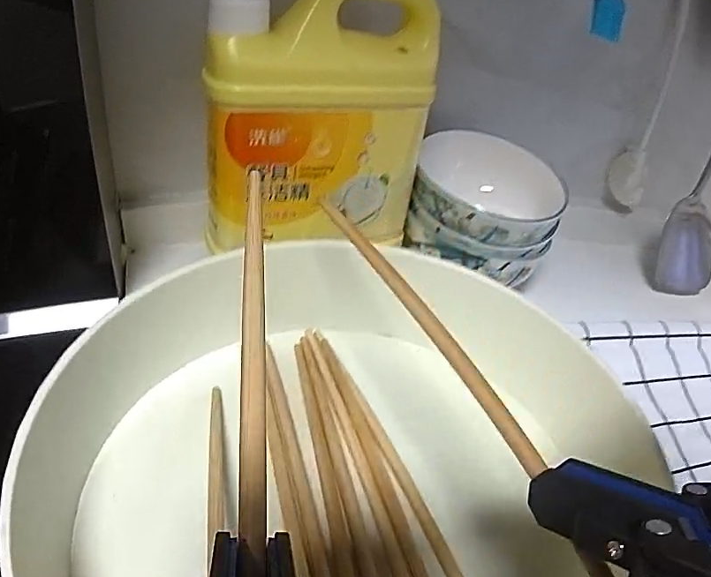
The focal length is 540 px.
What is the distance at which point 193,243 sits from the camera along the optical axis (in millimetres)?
413

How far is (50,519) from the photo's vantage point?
182mm

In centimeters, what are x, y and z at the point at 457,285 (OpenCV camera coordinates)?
(5.8, -0.3, 30.7)

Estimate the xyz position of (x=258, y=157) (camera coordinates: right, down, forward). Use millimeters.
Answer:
(-53, -77, 307)

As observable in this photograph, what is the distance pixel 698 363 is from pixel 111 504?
1.532ft

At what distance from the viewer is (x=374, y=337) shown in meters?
0.329

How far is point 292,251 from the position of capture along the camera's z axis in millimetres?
296

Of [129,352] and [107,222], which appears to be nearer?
[129,352]

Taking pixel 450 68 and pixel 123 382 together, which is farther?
pixel 450 68

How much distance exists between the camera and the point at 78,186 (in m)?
0.290

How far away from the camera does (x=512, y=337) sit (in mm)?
302

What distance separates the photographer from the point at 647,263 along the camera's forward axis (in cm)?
54.7

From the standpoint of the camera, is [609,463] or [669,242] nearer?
[609,463]

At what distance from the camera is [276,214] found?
335 millimetres

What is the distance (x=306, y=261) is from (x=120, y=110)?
0.184m

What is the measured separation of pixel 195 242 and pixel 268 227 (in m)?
0.102

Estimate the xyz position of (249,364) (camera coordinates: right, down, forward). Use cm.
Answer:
(-3.0, 2.2, 15.1)

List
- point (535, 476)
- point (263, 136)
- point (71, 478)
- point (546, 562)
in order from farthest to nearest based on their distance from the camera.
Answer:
point (263, 136), point (546, 562), point (71, 478), point (535, 476)

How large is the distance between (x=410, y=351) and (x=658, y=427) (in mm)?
206

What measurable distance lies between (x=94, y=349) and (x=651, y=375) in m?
0.396

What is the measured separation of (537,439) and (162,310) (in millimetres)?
217

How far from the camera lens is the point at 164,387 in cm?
27.3

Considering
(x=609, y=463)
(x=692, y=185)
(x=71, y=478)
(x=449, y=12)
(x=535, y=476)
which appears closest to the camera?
(x=535, y=476)
